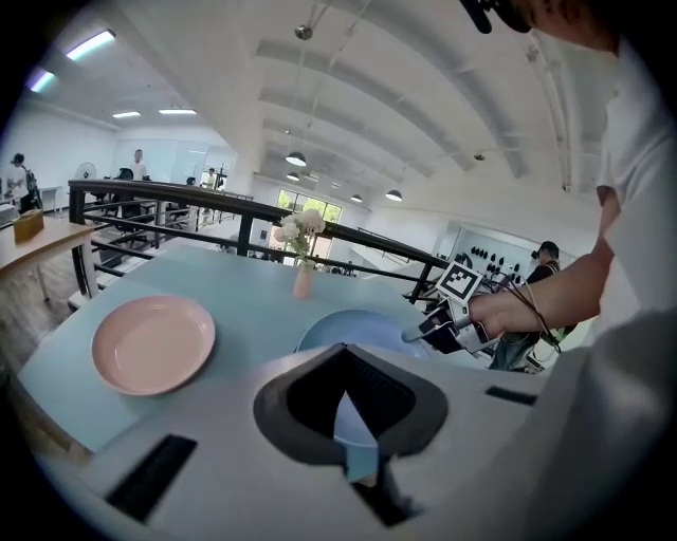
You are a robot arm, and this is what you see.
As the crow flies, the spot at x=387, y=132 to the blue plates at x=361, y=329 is 16 ft.
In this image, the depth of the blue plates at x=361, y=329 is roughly 1 ft.
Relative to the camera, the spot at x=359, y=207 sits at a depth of 24 ft.
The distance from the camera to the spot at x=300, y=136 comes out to 14 ft.
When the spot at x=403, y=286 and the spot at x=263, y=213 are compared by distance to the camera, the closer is the spot at x=263, y=213.
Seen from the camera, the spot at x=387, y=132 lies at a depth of 11 ft.
